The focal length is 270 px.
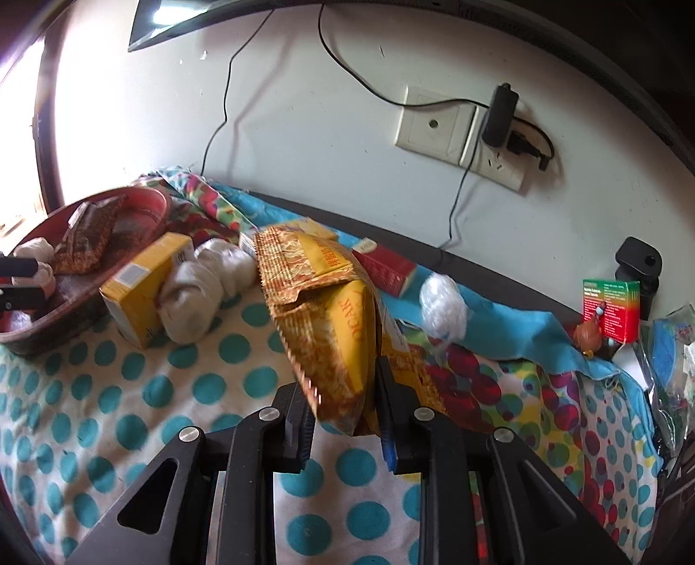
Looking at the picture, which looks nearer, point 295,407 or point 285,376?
point 295,407

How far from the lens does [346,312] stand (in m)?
0.092

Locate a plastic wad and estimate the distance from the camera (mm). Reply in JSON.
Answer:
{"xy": [443, 304], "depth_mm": 198}

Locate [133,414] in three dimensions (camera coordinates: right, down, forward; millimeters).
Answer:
(-138, 77, 119)

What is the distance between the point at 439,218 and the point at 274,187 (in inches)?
10.17

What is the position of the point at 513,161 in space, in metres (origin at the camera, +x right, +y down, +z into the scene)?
(0.201, -0.162, 0.246)

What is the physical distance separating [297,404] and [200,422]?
9.6 cm

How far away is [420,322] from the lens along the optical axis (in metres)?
0.231

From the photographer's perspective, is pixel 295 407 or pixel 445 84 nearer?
pixel 295 407

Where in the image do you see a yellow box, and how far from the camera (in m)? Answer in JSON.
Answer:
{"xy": [143, 283], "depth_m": 0.147}

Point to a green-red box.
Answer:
(613,309)

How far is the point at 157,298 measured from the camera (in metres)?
0.164

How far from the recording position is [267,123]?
33.4cm

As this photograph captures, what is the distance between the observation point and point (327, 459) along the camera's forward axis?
13.3 centimetres

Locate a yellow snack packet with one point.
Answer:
(335, 330)

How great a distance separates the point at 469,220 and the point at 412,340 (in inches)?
8.10

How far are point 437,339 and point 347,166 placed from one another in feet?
0.854

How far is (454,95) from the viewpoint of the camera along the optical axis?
9.15 inches

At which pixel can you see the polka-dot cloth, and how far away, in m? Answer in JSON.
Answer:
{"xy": [130, 391], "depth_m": 0.130}

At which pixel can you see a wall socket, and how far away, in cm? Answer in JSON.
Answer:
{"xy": [439, 131], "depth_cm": 26.3}

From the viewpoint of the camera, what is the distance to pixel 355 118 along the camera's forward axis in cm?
29.6

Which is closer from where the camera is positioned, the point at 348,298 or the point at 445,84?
the point at 348,298

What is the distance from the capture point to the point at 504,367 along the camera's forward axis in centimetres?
20.1
